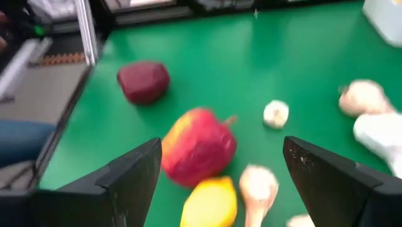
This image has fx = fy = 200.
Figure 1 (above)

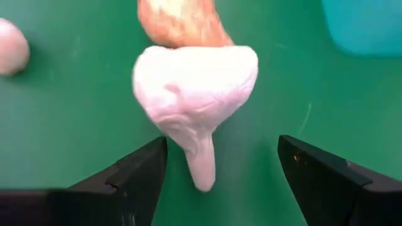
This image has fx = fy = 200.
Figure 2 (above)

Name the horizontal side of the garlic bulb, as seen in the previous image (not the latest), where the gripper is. left
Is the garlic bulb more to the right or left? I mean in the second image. left
